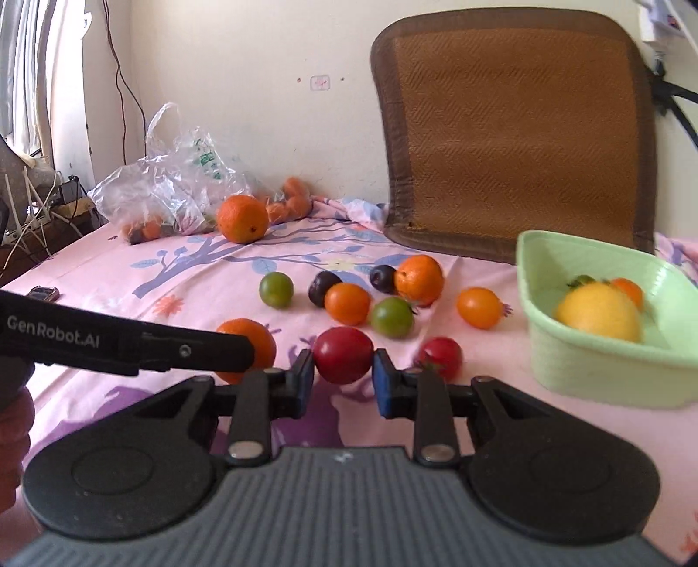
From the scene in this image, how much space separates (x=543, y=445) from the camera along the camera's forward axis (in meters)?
0.05

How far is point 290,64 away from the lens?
0.44 meters

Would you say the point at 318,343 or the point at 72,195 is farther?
the point at 72,195

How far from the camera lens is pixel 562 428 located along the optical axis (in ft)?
0.18

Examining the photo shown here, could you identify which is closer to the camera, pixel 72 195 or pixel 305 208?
pixel 305 208

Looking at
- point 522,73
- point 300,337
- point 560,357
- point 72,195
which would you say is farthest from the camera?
point 72,195

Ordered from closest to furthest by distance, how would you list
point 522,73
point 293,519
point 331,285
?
1. point 293,519
2. point 331,285
3. point 522,73

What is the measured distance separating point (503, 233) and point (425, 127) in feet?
0.57

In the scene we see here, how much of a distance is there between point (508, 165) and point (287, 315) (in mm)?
327

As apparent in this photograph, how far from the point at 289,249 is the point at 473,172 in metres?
0.26

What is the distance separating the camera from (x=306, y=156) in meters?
0.51

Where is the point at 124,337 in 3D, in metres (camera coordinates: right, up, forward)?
(-0.074, -0.020, 0.093)

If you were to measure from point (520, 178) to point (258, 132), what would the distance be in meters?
0.44

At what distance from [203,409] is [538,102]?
1.448ft

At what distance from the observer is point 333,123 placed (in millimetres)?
466

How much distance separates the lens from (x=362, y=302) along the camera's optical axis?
0.750 feet

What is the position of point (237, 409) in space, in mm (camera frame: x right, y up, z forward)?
(-25, -32, 73)

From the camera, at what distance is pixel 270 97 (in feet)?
1.61

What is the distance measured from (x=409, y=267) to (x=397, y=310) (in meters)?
0.05

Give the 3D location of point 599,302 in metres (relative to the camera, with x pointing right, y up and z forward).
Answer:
(0.142, -0.012, 0.137)

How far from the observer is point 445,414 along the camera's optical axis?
71mm

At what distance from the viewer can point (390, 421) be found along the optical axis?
0.15m

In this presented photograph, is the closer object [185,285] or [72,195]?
[185,285]
